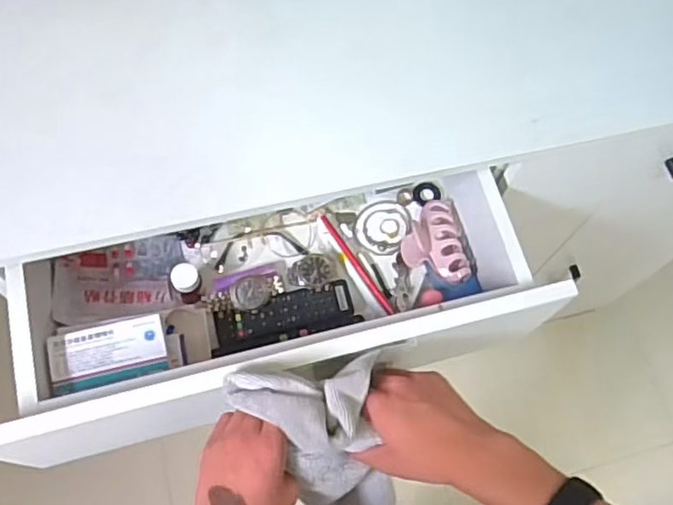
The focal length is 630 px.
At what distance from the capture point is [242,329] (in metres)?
0.703

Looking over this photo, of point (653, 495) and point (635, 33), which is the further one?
point (653, 495)

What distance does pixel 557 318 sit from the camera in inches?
60.55

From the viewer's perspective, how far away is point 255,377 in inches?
20.11

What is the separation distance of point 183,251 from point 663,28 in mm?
634

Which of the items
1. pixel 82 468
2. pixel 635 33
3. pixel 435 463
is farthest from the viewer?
pixel 82 468

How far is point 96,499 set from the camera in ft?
4.647

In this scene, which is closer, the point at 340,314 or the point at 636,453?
the point at 340,314

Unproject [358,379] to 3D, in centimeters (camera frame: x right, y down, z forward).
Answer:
(1.8, 10.3, 50.7)

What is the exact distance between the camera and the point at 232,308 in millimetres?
715

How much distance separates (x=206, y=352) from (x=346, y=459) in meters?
0.208

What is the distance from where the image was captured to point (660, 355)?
1537 millimetres

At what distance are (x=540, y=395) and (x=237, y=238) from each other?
1.096m

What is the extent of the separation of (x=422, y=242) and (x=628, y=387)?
3.497 feet

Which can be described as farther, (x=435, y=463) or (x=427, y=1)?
(x=427, y=1)

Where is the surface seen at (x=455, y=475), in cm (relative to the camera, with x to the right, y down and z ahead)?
(9.1, 17.0, 47.1)

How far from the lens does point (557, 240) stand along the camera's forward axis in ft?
3.316

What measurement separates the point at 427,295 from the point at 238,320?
21.6 centimetres

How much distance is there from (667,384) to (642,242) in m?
0.462

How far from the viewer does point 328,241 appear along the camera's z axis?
0.758 meters

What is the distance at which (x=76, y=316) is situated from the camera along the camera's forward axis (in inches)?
26.24

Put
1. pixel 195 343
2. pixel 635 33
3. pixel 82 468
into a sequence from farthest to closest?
pixel 82 468, pixel 635 33, pixel 195 343

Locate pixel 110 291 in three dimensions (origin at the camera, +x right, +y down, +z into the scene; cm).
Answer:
(-24.6, 4.3, 70.0)
